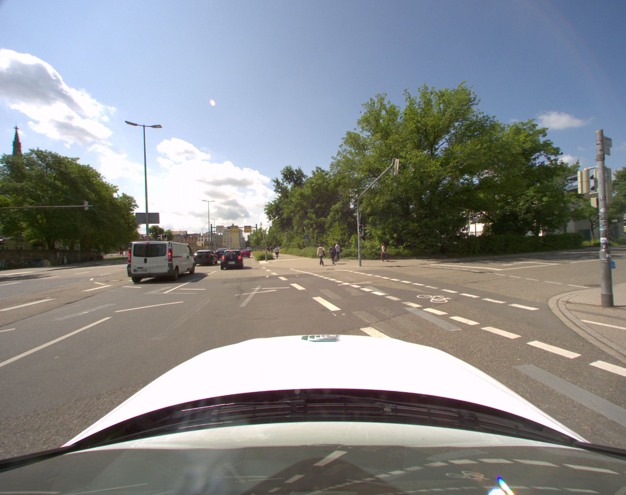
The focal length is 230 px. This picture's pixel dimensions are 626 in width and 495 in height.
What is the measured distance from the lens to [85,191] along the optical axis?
123ft

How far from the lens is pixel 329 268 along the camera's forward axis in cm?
1756

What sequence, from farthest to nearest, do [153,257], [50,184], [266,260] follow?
[50,184]
[266,260]
[153,257]

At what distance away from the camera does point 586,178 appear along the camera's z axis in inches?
223

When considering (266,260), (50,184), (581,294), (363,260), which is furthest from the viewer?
(50,184)

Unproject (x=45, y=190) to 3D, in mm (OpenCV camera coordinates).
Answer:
(-39255, -7901, 33777)

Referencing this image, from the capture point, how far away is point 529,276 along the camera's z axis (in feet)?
32.5

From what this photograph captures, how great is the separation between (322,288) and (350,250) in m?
16.3

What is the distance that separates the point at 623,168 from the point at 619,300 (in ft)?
215

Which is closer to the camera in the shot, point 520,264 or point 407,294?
point 407,294

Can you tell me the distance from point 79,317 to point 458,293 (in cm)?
989

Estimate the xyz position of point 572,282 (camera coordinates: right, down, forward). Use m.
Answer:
(9.39, 1.30, 8.62)

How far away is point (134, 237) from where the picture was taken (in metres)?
58.1

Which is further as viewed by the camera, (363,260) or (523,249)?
(523,249)

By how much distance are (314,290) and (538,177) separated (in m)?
34.1

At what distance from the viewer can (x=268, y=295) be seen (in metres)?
7.34

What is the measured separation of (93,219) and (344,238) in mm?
40373

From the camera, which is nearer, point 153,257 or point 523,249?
point 153,257

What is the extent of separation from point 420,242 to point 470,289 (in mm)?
16047

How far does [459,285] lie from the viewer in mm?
8433

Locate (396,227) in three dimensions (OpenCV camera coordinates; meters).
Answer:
(7.76, -1.86, 23.08)

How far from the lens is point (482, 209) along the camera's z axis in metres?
26.2

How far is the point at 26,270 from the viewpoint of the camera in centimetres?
2589
